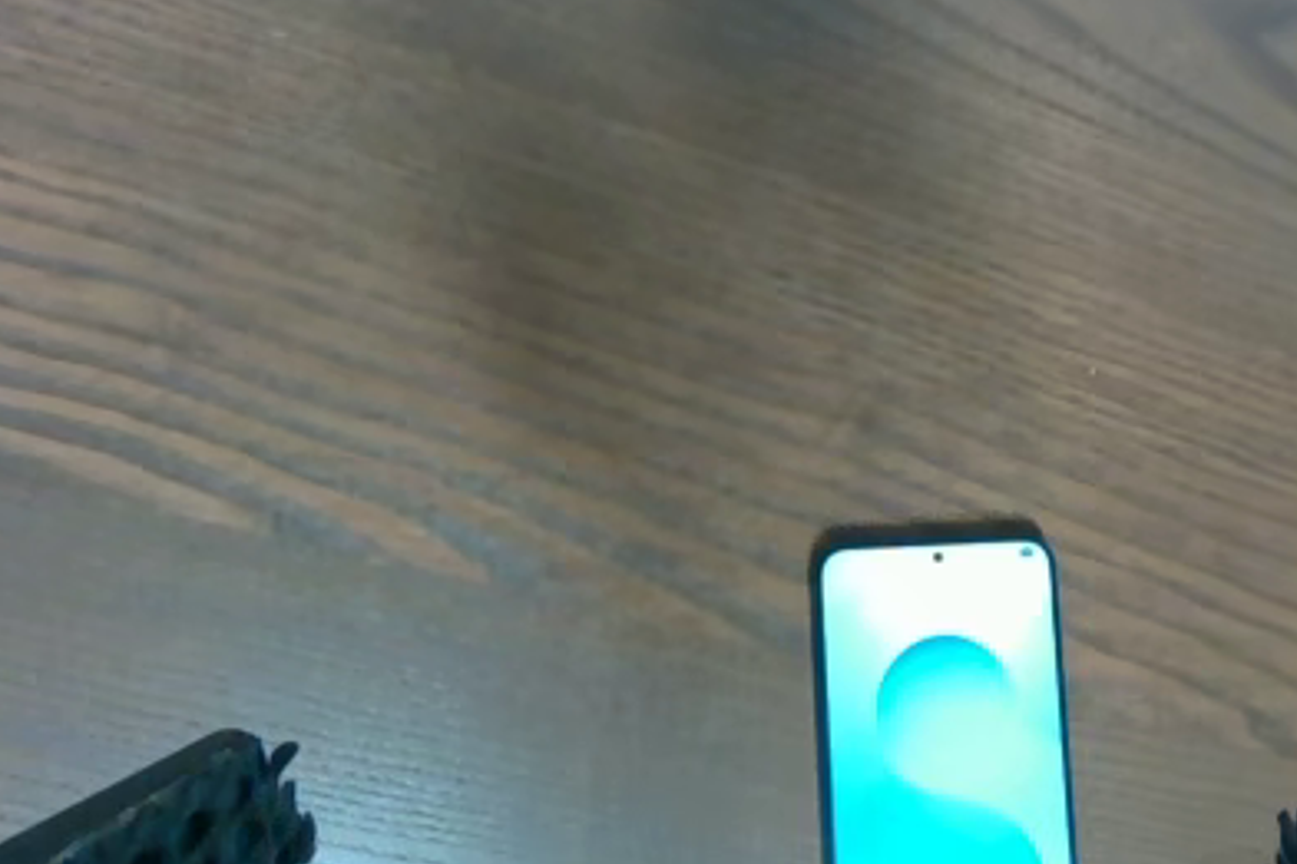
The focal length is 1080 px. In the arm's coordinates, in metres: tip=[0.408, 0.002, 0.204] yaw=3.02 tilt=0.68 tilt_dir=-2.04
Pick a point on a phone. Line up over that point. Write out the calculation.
Phone: pixel (951, 852)
Where the gripper would land: (575, 672)
Offset right in the image ~ 0.106 m
Offset up in the image ~ -0.050 m
Image right, in the arm's axes = (cos(yaw), sin(yaw)) = (cos(3.02), sin(3.02)) = (-0.993, 0.121)
Image up, in the arm's axes = (-sin(yaw), cos(yaw)) = (-0.121, -0.993)
Move = offset right * image right + offset up * image up = 0.106 * (-0.993, 0.121) + (-0.050) * (-0.121, -0.993) = (-0.099, 0.062) m
New position = tip + move = (0.408, 0.002) + (-0.099, 0.062) = (0.309, 0.064) m
Length of the move = sqrt((-0.099)**2 + 0.062**2) = 0.117 m
Lined up before the move (within 0.02 m)? 0.117 >= 0.02, so no
